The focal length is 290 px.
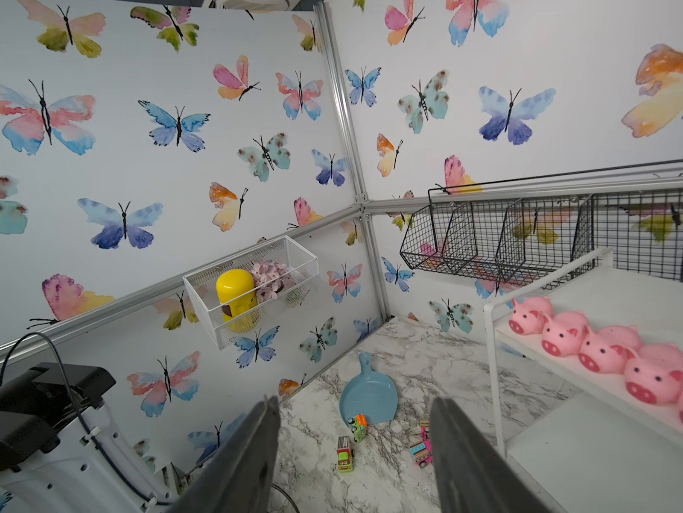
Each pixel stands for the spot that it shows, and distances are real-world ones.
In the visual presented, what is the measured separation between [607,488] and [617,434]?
76 millimetres

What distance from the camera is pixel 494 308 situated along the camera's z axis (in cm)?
31.8

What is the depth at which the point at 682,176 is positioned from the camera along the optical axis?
0.415 m

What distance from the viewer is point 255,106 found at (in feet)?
2.505

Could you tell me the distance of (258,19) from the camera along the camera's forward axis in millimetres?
746

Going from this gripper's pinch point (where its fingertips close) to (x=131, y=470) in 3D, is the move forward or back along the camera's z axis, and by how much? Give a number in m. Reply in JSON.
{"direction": "forward", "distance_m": 0.209}

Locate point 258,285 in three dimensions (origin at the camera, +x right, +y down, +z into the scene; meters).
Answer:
(-0.176, 0.057, 0.612)

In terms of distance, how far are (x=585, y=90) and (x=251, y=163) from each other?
716 mm

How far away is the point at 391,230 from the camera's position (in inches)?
36.22

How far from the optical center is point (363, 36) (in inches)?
29.74

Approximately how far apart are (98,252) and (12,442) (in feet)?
1.426

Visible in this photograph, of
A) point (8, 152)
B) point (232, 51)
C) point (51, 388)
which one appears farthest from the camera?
point (232, 51)

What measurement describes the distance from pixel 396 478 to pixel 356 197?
70.9 centimetres

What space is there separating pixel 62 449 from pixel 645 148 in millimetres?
828

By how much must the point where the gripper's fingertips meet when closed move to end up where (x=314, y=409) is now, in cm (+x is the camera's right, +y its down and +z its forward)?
(-6.9, 31.3, 63.9)

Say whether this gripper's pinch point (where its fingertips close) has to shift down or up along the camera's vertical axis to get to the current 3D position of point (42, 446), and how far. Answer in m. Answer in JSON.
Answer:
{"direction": "down", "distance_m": 0.111}

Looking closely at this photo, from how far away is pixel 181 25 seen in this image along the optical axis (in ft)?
2.157

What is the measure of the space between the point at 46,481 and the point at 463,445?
0.427 metres

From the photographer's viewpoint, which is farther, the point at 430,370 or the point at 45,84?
the point at 430,370

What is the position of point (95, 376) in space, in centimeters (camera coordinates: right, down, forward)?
(-27.1, 12.4, 32.2)

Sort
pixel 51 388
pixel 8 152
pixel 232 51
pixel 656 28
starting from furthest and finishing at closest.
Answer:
pixel 232 51 > pixel 8 152 > pixel 656 28 > pixel 51 388

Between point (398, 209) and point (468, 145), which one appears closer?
point (468, 145)

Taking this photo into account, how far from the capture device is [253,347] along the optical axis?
31.79 inches

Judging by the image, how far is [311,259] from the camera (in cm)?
68.5

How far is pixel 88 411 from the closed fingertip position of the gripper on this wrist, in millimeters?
341

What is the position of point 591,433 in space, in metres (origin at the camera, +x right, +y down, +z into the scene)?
(0.318, 0.209, 0.359)

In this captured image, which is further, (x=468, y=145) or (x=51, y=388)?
(x=468, y=145)
